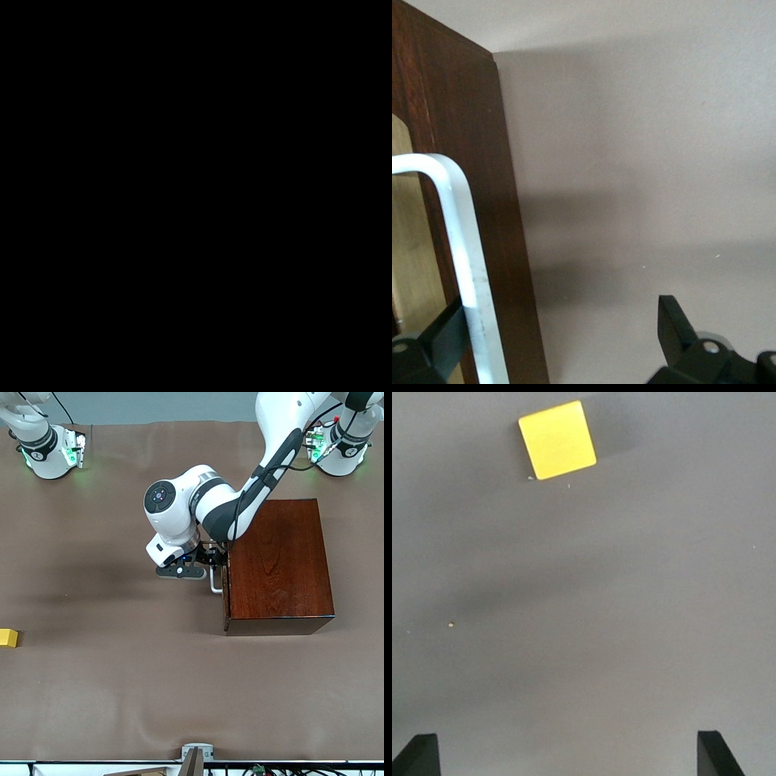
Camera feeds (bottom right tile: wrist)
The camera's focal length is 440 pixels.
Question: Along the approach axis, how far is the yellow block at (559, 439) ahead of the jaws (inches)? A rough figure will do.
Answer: 8 inches

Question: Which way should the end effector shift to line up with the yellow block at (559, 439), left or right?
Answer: Left

